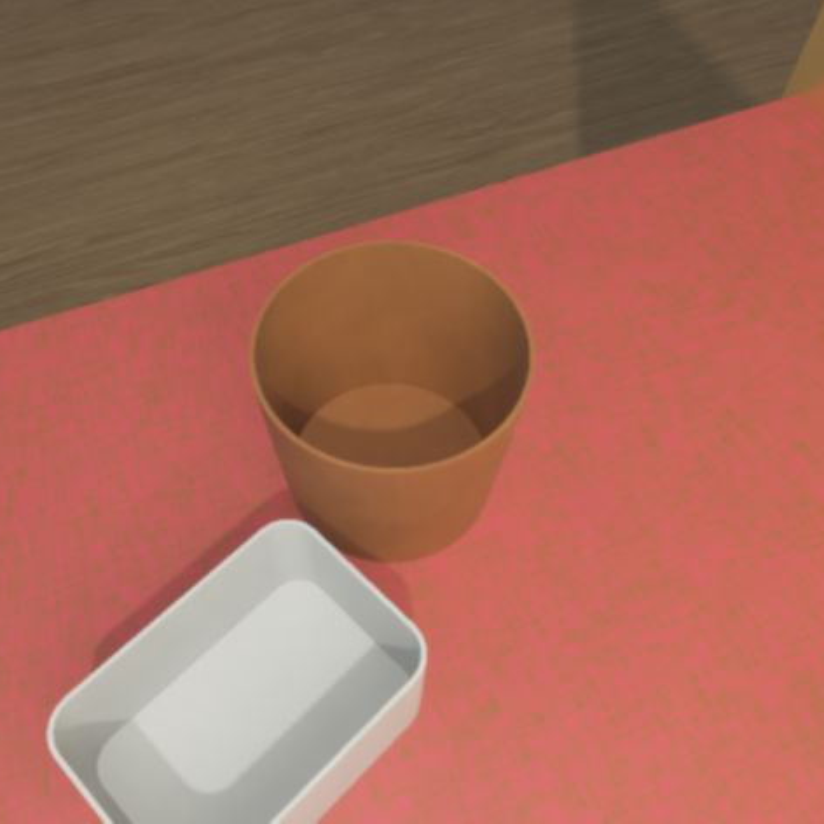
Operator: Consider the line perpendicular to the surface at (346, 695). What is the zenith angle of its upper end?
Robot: 0 degrees
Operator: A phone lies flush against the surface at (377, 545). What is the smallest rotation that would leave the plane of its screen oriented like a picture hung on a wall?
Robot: 5 degrees
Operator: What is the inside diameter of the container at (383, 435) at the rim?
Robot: 10.8 cm
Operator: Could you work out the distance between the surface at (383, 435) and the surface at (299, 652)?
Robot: 11.2 cm
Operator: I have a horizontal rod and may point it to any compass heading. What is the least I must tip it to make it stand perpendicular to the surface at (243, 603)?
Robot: 0 degrees
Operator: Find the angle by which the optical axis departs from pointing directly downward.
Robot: 32 degrees
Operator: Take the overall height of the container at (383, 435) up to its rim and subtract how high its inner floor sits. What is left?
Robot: 9.6 cm
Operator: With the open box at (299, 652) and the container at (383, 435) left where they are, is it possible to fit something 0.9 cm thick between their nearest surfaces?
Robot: yes
